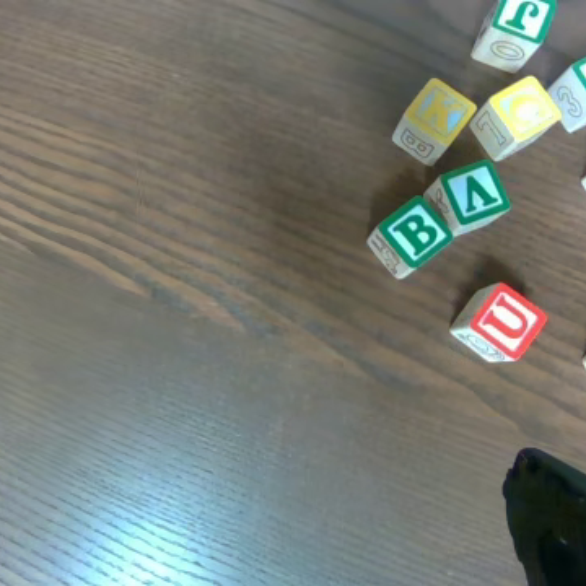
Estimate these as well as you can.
Prompt: Would a 200mm advance of the TCP along its approach vector fall short of the block at (497,326)?
Response: nope

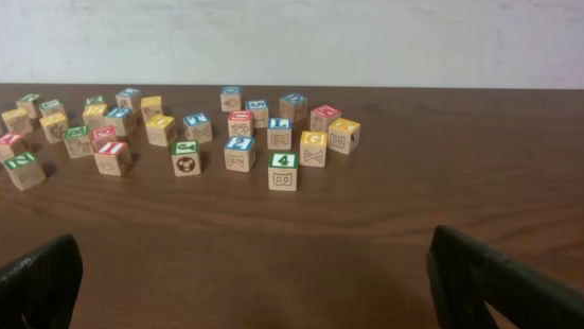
Prompt: Would a 400mm advance of the TCP along its approach vector fall short of the block at (283,169)?
Response: nope

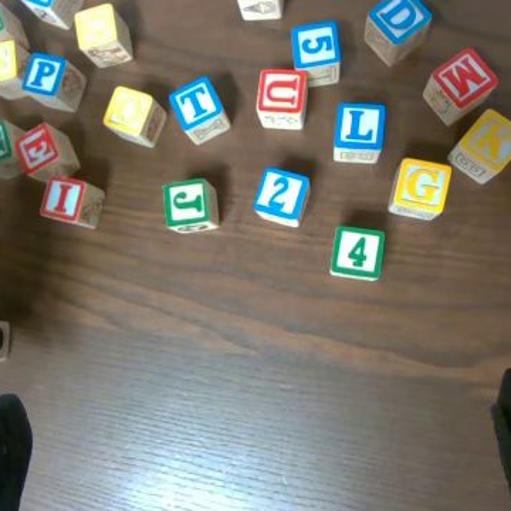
Prompt: Would a 300mm advance of the TCP along its approach vector fall short of the block at (462,84)?
Response: nope

